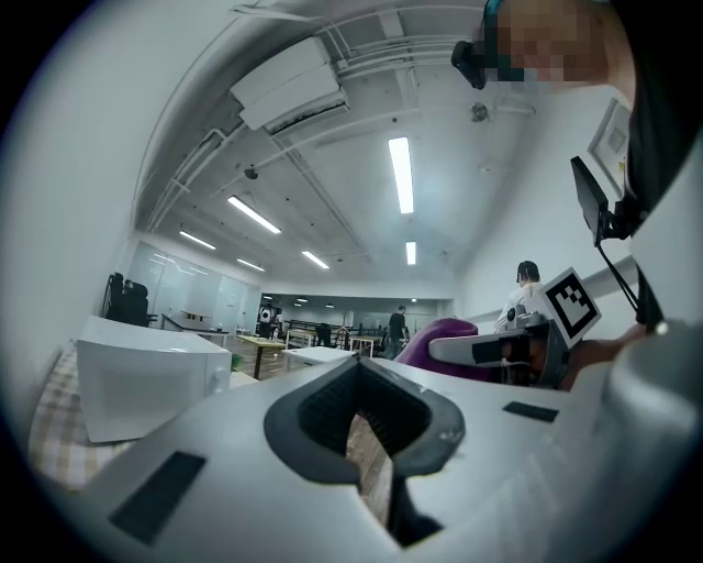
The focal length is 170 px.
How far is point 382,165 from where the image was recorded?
226.0 cm

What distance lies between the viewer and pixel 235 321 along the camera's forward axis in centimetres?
508.6

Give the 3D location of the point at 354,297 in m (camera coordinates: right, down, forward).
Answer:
(0.020, 0.694, 5.751)

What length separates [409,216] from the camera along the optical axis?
3292mm

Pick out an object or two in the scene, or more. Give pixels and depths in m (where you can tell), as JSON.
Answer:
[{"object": "purple cloth", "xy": [454, 327], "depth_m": 0.169}, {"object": "white microwave", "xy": [148, 374]}]

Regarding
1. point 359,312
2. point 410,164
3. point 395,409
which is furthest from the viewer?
point 359,312

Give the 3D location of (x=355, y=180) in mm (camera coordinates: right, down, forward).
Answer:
(28, -1659, 2615)

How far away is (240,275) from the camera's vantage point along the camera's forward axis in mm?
5404

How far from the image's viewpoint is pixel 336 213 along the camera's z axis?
3.371 m

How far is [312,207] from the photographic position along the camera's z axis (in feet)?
11.757

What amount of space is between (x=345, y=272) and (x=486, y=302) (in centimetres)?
427.5

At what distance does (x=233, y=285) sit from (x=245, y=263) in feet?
3.015

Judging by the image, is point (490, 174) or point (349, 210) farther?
point (349, 210)

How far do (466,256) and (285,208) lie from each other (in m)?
5.065

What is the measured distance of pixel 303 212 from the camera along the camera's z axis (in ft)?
12.494

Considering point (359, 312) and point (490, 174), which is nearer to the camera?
point (490, 174)

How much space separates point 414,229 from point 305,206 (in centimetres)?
256.5

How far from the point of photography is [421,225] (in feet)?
11.495
